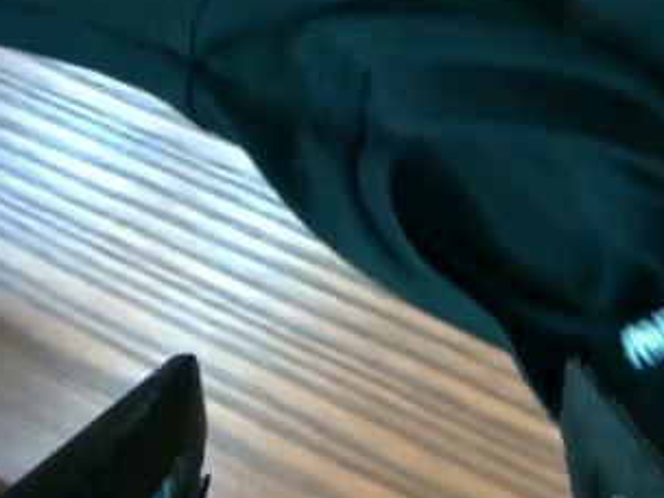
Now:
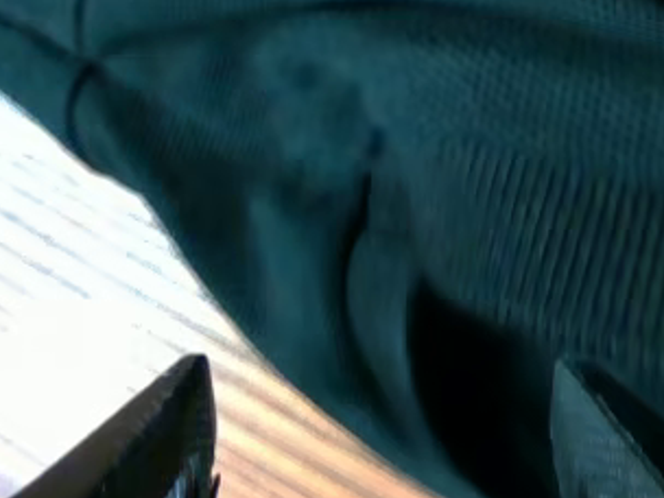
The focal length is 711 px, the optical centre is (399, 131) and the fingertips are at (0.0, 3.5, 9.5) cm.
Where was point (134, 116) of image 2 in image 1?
[227, 90]
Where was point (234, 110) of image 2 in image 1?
[285, 77]
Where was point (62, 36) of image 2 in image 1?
[181, 48]
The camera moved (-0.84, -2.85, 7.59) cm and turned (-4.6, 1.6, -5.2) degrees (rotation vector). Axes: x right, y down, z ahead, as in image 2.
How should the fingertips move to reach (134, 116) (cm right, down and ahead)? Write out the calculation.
Same point in image 1: (227, 90)
Lens distortion: small
Corrected for the turn = (227, 90) rotated by (4.6, -1.6, 5.2) degrees = (211, 15)
Parallax in y = 15 − 116 = -101 px
Pixels from centre = 15 − 131 = -116 px
Depth = (focal length × move down − pixels from centre × move ahead) ÷ parallax = (711 × (-2.85) − (-116) × 7.59) ÷ (-101) = (-2026.35 − (-880.44)) ÷ (-101) = -1145.91 ÷ (-101) = 11.3 cm
Right of the camera = (x − centre x) × depth ÷ focal length = (134 − 399) × 11.3 ÷ 711 = -4.2 cm
Down from the camera = (y − centre y) × depth ÷ focal length = (116 − 131) × 11.3 ÷ 711 = -0.2 cm
From the fingertips = (right, down, depth) − fingertips = (-4.2, -0.2, 11.3) − (0.0, 3.5, 9.5) = (-4.2, -3.7, 1.8) cm
Between the fingers? no
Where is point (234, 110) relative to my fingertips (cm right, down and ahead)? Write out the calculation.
Same point in image 1: (285, 77)
Lens distortion: small
Corrected for the turn = (285, 77) rotated by (4.6, -1.6, 5.2) degrees = (271, 8)
Parallax in y = 8 − 110 = -102 px
Pixels from centre = 8 − 131 = -123 px
Depth = (focal length × move down − pixels from centre × move ahead) ÷ parallax = (711 × (-2.85) − (-123) × 7.59) ÷ (-102) = (-2026.35 − (-933.57)) ÷ (-102) = -1092.78 ÷ (-102) = 10.7 cm
Right of the camera = (x − centre x) × depth ÷ focal length = (234 − 399) × 10.7 ÷ 711 = -2.5 cm
Down from the camera = (y − centre y) × depth ÷ focal length = (110 − 131) × 10.7 ÷ 711 = -0.3 cm
From the fingertips = (right, down, depth) − fingertips = (-2.5, -0.3, 10.7) − (0.0, 3.5, 9.5) = (-2.5, -3.8, 1.2) cm
Between the fingers? no
